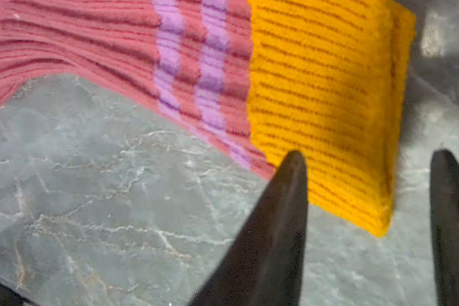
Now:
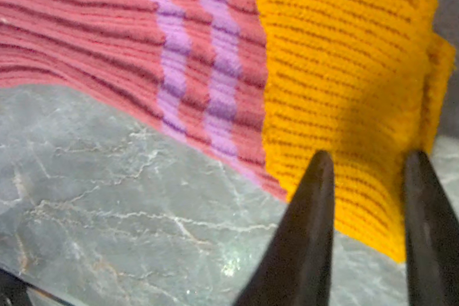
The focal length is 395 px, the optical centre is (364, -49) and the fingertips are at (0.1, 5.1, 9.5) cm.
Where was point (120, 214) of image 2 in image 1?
[110, 227]
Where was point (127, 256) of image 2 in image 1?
[115, 269]
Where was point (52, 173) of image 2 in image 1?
[51, 188]
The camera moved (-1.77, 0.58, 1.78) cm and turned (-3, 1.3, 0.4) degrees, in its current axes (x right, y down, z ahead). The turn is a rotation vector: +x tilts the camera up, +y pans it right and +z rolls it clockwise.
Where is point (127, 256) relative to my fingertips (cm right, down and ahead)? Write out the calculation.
In image 1: (115, 269)
Lens distortion: small
With the camera's turn undone = (115, 269) rotated by (3, -1.3, -0.4) degrees = (115, 242)
Disparity in y = 242 - 256 = -14 px
Pixels from centre = 242 - (-49) = 291 px
Depth = (focal length × move down - pixels from centre × move ahead) / disparity = (395 × 0.58 - 291 × 1.78) / (-14) = (229.1 - 517.98) / (-14) = -288.88 / (-14) = 20.6 cm
Right of the camera ≈ -12.4 cm
Down from the camera ≈ 14.9 cm
Offset = (right, down, depth) - fingertips = (-12.4, 14.9, 20.6) - (0.1, 5.1, 9.5) = (-12.5, 9.8, 11.1) cm
Between the fingers? no
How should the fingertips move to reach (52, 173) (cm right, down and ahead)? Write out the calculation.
In image 1: (51, 188)
Lens distortion: small
With the camera's turn undone = (51, 188) rotated by (3, -1.3, -0.4) degrees = (47, 167)
Disparity in y = 167 - 173 = -6 px, too small to triangulate
Depth by eye ≈ 20.7 cm
Right of the camera ≈ -16.4 cm
Down from the camera ≈ 10.9 cm
Offset = (right, down, depth) - fingertips = (-16.4, 10.9, 20.7) - (0.1, 5.1, 9.5) = (-16.5, 5.8, 11.2) cm
Between the fingers? no
